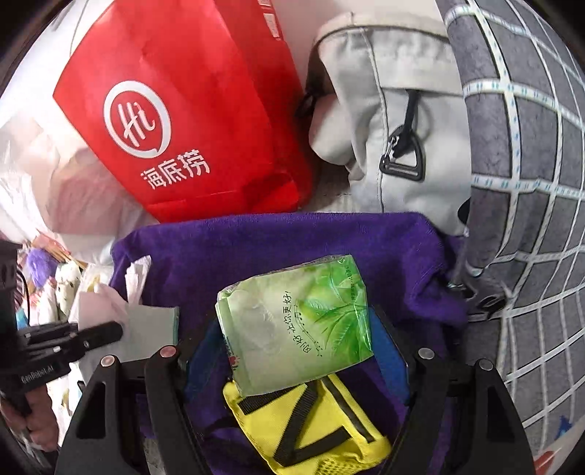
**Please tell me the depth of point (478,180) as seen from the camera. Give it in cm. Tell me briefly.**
Depth: 7.3 cm.

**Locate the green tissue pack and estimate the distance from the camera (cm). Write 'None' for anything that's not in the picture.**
(296,322), 10.0 cm

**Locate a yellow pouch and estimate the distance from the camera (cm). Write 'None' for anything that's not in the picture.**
(311,427), 10.6 cm

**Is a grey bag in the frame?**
yes

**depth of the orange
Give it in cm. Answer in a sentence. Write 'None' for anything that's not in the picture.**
None

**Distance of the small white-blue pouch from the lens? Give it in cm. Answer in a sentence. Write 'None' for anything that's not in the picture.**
None

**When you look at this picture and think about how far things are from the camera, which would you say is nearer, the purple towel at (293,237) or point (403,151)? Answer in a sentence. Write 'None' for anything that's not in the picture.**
That would be point (403,151).

